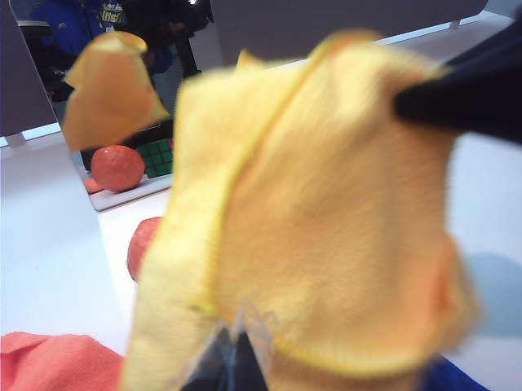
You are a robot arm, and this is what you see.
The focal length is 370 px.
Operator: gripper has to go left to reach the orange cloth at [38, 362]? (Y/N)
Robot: Y.
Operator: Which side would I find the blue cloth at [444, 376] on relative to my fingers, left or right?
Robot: Right.
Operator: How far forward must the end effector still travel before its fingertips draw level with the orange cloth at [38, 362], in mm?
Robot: Around 104 mm.
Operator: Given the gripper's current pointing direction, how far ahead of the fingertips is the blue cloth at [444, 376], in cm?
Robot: Around 12.3 cm.
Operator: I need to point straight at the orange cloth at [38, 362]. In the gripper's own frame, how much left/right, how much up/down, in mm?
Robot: 152 mm to the left / 149 mm down.
